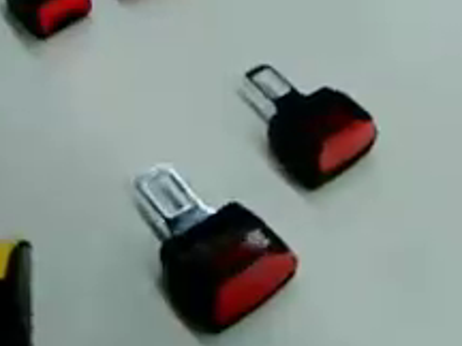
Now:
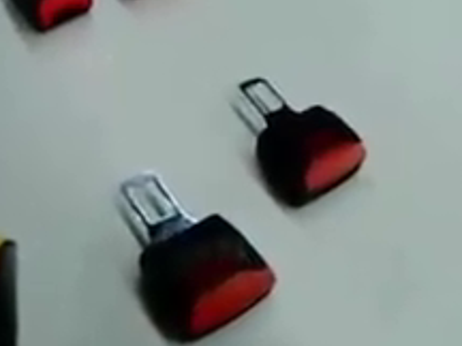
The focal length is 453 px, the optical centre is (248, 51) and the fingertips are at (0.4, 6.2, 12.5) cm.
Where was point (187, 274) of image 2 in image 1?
[209, 264]
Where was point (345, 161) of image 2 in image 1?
[357, 140]
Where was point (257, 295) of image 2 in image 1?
[280, 281]
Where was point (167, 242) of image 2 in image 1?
[187, 234]
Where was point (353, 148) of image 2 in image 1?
[365, 126]
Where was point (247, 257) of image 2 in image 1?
[268, 242]
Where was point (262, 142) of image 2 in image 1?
[272, 127]
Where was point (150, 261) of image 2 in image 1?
[170, 254]
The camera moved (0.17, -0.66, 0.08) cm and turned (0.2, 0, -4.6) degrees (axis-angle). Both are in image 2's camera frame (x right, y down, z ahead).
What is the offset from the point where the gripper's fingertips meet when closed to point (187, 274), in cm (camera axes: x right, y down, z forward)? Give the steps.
In image 1: (209, 264)
Lens distortion: too large to triangulate
Estimated depth ≈ 17.6 cm
Right of the camera ≈ -2.6 cm
Down from the camera ≈ 9.6 cm
Offset = (right, down, depth) − fingertips = (-2.6, 9.6, 17.6) − (0.4, 6.2, 12.5) = (-3.0, 3.4, 5.1) cm
Would closing now pinch that exact spot? no
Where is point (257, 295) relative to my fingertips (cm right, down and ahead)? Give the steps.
In image 1: (280, 281)
Lens distortion: too large to triangulate
Estimated depth ≈ 18.5 cm
Right of the camera ≈ 0.4 cm
Down from the camera ≈ 11.2 cm
Offset = (right, down, depth) − fingertips = (0.4, 11.2, 18.5) − (0.4, 6.2, 12.5) = (0.0, 5.0, 6.0) cm
Would closing now pinch that exact spot? no
